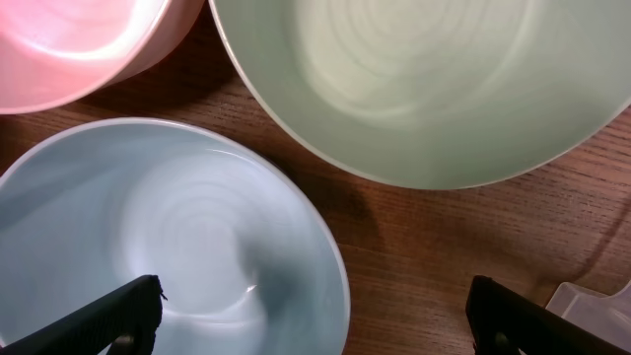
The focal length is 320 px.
So is the pale pink bowl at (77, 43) left of the fingers, or right of them? -> Left.
How far must I push the gripper forward so the fingertips line up with the pale pink bowl in meters? -> Roughly 0.066 metres.
